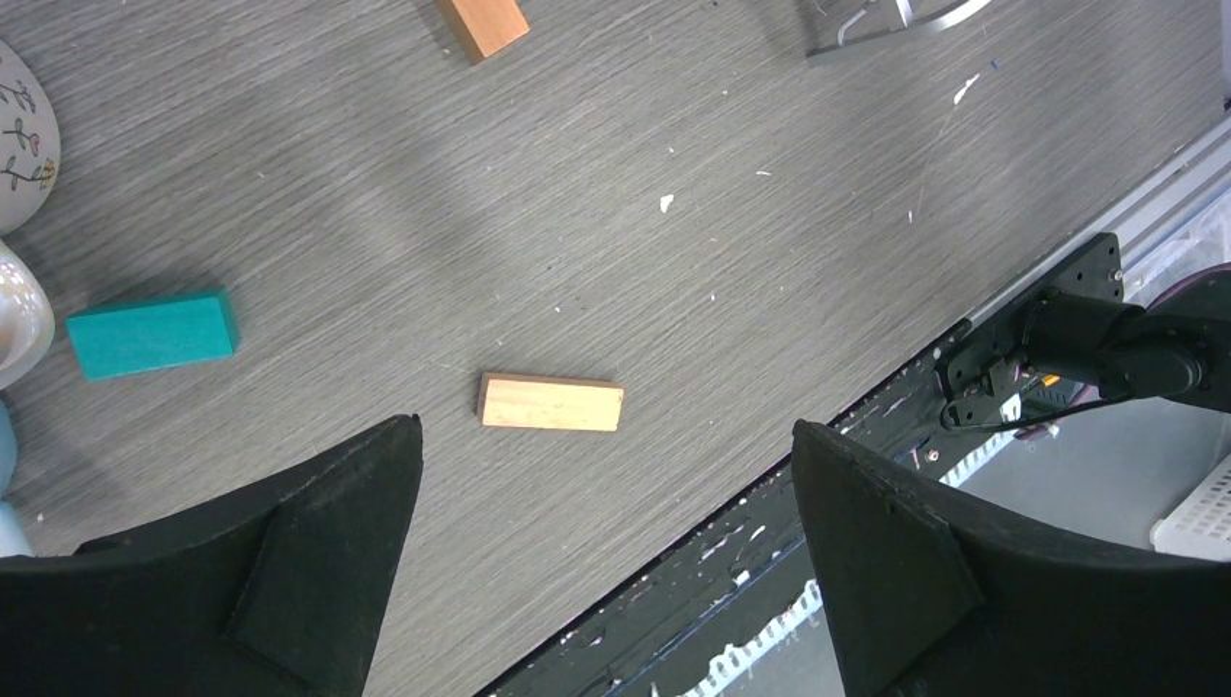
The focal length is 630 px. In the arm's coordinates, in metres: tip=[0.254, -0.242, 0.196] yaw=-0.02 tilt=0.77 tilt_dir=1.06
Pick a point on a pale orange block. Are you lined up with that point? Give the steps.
Pale orange block: at (523, 400)
Going straight down, the gripper lands at: (458, 321)
Offset right in the picture ≈ 0.028 m
Offset up in the picture ≈ -0.040 m
Picture right, in the arm's axes = (cos(yaw), sin(yaw)) = (cos(-0.02), sin(-0.02)) = (1.000, -0.020)
Picture up, in the arm's axes = (-sin(yaw), cos(yaw)) = (0.020, 1.000)
Move = offset right · picture right + offset up · picture up = 0.028 · (1.000, -0.020) + (-0.040) · (0.020, 1.000) = (0.027, -0.041) m
Goal = tip + move = (0.254, -0.242) + (0.027, -0.041) = (0.281, -0.283) m
Distance to move = √(0.027² + (-0.041)²) = 0.049 m
Lined up (within 0.02 m)? 0.049 ≥ 0.02, so no
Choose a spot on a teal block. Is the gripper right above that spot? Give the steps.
Teal block: at (147, 334)
Going straight down, the gripper lands at: (458, 321)
Offset right in the picture ≈ -0.123 m
Offset up in the picture ≈ 0.007 m (as if seen from straight overhead; perspective puts the point's pixel below the landing spot)
Picture right, in the arm's axes = (cos(yaw), sin(yaw)) = (cos(-0.02), sin(-0.02)) = (1.000, -0.020)
Picture up, in the arm's axes = (-sin(yaw), cos(yaw)) = (0.020, 1.000)
Move = offset right · picture right + offset up · picture up = -0.123 · (1.000, -0.020) + 0.007 · (0.020, 1.000) = (-0.123, 0.009) m
Goal = tip + move = (0.254, -0.242) + (-0.123, 0.009) = (0.131, -0.233) m
Distance to move = √((-0.123)² + 0.009²) = 0.123 m
Lined up (within 0.02 m)? 0.123 ≥ 0.02, so no
